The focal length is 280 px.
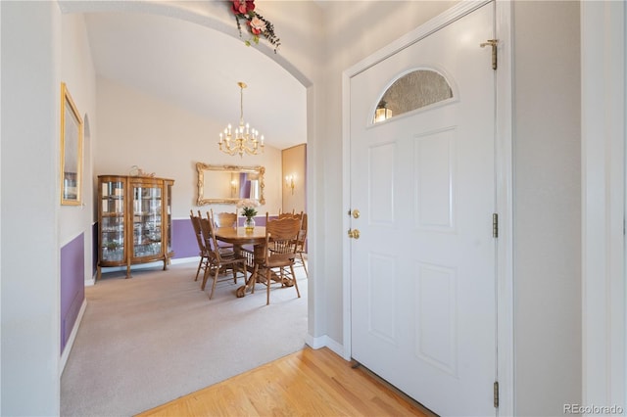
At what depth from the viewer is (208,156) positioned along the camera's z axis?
5.71 m

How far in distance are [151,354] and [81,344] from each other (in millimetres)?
680

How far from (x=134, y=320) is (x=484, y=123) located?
10.8 feet

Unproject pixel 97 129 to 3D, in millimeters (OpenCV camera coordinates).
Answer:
(-3623, -1323, 4637)

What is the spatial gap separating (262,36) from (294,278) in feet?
8.65

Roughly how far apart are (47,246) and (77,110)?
214 cm

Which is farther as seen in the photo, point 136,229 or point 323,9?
point 136,229

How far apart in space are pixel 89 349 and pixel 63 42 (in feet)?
7.71

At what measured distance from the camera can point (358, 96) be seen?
190 centimetres

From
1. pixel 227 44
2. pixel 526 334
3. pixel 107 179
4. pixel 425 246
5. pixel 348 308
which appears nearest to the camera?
pixel 526 334

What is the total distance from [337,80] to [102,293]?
3.85 metres

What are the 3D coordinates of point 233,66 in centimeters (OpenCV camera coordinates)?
(-105, -188, 364)

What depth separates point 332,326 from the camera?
7.09 ft

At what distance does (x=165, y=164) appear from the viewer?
5.25 metres

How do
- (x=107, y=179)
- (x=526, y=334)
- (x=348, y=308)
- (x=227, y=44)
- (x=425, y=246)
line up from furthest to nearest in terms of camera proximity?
1. (x=107, y=179)
2. (x=227, y=44)
3. (x=348, y=308)
4. (x=425, y=246)
5. (x=526, y=334)

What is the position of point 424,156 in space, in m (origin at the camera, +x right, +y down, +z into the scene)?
(0.60, -0.28, 1.49)

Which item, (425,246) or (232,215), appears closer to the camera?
(425,246)

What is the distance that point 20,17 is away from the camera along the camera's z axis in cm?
116

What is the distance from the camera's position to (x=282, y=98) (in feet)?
14.3

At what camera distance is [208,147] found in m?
5.70

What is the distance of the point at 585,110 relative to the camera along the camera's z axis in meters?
0.89

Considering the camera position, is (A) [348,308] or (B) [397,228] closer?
(B) [397,228]

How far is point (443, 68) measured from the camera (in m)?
1.40
